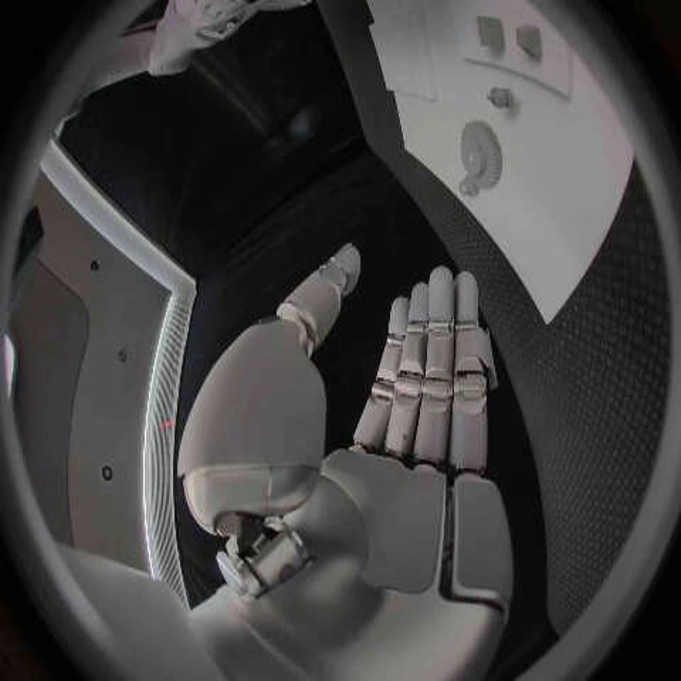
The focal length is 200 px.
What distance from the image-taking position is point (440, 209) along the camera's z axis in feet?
0.953

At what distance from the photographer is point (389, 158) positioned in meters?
0.435

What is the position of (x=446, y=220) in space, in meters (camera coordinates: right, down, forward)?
(0.177, -0.167, 0.287)

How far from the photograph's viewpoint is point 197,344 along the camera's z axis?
3.114 feet

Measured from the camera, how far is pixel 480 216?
0.611 ft

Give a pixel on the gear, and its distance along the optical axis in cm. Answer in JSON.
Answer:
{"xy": [480, 155], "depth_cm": 12.4}

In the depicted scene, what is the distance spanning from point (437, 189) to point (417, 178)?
8.5 centimetres

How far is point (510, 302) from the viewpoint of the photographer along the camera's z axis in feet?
0.628

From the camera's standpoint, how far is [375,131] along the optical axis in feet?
1.420

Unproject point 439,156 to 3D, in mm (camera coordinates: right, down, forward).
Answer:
(139, -216, 216)

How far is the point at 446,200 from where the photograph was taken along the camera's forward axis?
25.7 centimetres

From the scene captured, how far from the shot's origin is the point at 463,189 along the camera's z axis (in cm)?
17.5
